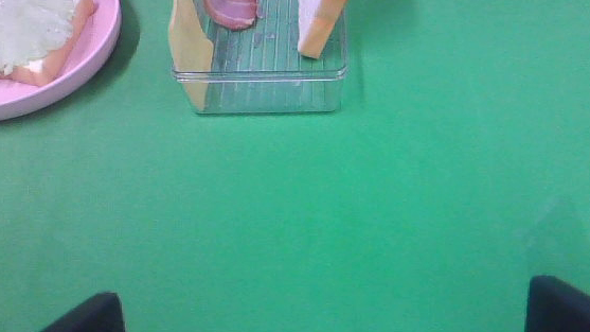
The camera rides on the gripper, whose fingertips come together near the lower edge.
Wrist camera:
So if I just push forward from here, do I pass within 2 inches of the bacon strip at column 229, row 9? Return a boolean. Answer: false
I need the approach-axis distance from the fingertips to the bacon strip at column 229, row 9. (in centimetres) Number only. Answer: 43
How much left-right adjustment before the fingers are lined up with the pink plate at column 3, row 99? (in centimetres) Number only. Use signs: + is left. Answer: 25
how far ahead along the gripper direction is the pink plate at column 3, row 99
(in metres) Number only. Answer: 0.34
